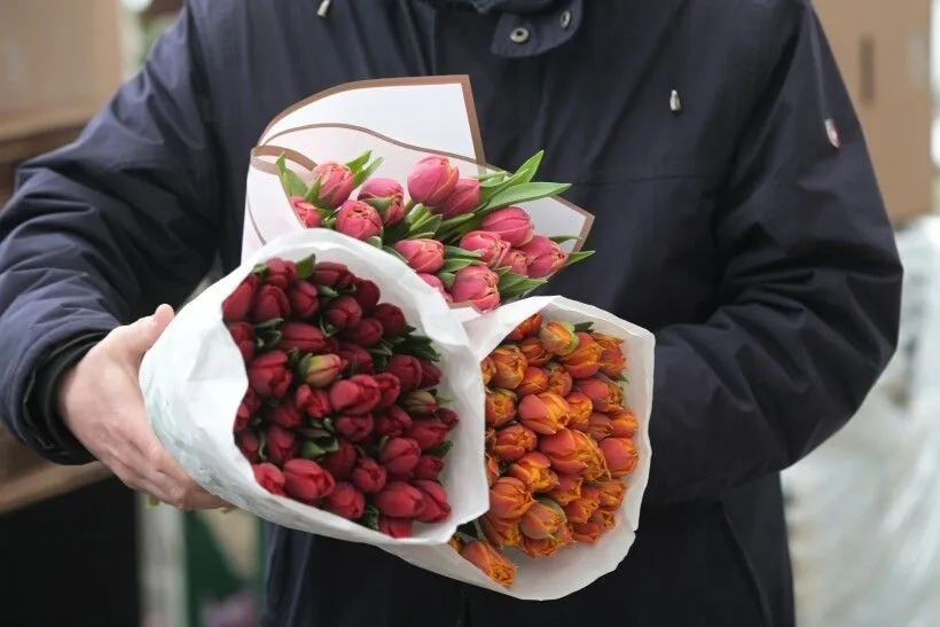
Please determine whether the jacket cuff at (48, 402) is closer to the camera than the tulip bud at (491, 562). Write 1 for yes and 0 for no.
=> 0
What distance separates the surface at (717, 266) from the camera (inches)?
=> Somewhere near 68.4 in.
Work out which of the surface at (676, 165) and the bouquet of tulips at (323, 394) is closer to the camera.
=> The bouquet of tulips at (323, 394), I think.
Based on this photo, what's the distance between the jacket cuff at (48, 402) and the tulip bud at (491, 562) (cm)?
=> About 44.6 cm.
